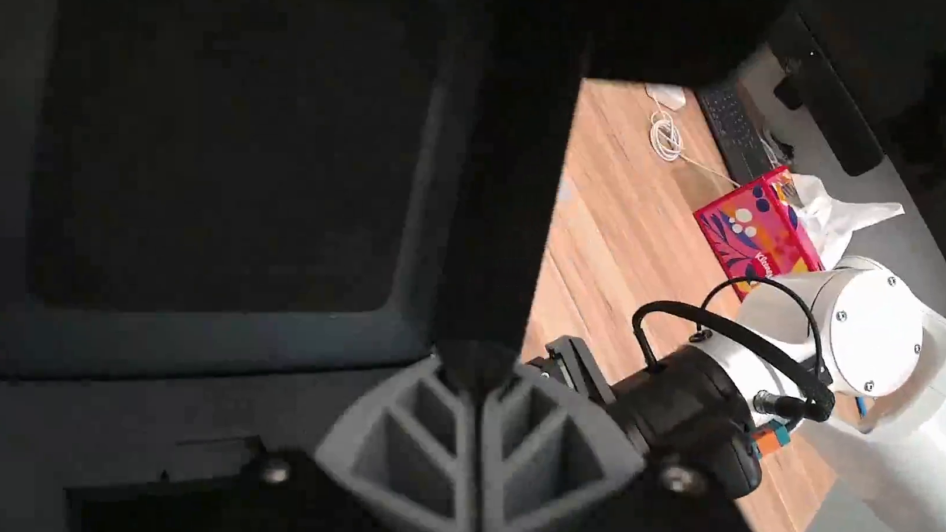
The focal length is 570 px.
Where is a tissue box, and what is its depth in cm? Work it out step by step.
Pixel: (751, 227)
Edges: (713, 251), (798, 219)
Apparent span = sqrt((798 - 713)^2 + (251 - 219)^2) = 91 px
Physical span ≈ 12.3 cm
Distance from the camera = focal length * physical span / apparent span = 570 * 12.3 / 91 = 77.0 cm
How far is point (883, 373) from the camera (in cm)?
30.2
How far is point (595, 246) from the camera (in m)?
0.671
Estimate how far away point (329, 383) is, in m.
0.271
